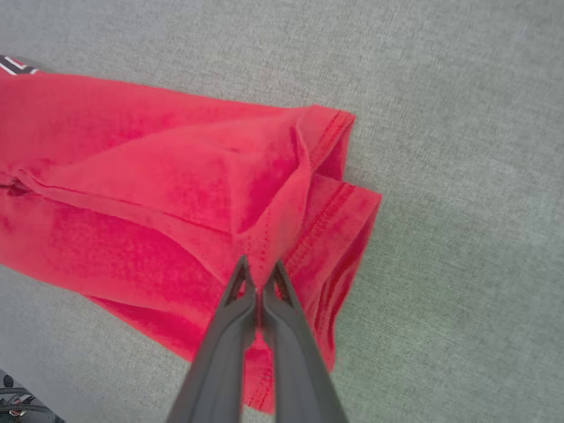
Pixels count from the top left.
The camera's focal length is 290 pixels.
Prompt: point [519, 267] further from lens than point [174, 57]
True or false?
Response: false

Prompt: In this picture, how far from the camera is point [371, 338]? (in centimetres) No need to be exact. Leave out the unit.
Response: 15

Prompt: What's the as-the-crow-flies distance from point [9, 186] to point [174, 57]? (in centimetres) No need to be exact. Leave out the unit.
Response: 13

